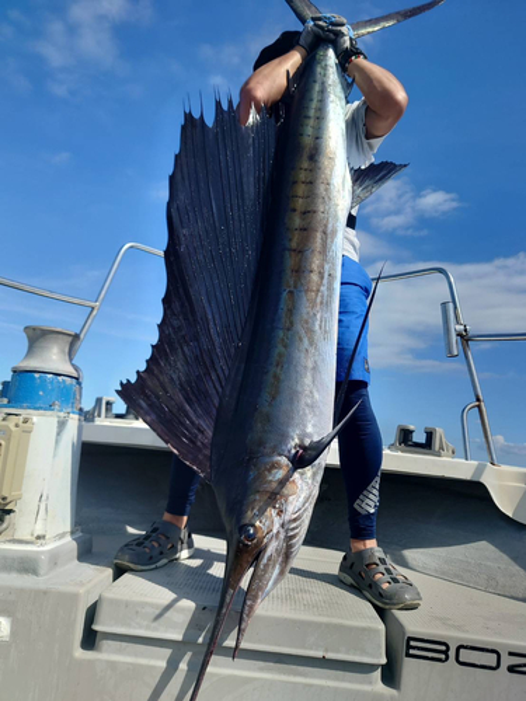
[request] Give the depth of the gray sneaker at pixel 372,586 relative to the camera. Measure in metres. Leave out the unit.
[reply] 1.905
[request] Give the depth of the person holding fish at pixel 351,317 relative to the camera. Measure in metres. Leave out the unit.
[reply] 2.139
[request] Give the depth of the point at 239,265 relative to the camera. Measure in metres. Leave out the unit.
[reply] 2.001
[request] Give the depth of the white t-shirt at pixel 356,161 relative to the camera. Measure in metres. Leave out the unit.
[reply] 2.309
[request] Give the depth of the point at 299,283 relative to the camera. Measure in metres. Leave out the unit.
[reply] 1.861
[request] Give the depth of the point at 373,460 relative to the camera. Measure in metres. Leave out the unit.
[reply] 2.092
